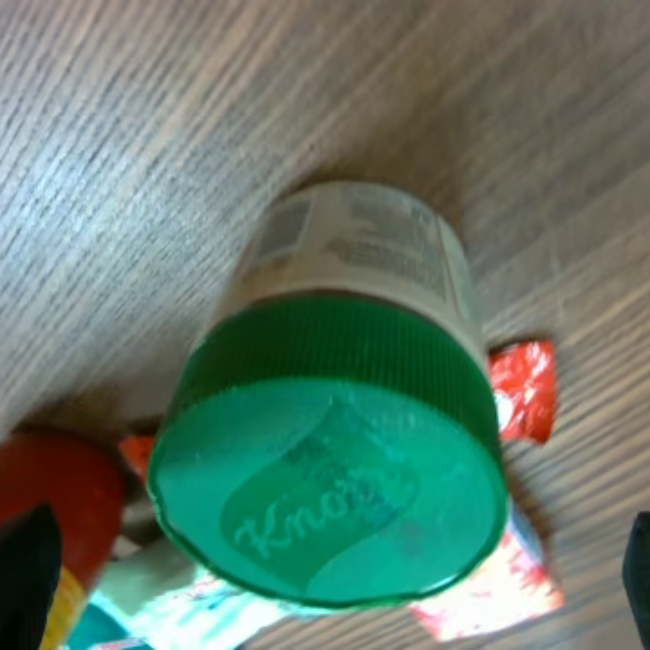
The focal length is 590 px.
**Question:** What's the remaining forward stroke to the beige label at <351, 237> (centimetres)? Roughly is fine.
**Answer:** About 5 centimetres.

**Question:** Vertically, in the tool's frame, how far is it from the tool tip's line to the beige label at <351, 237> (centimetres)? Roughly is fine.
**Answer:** 4 centimetres up.

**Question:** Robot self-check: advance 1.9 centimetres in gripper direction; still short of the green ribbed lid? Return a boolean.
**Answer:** False

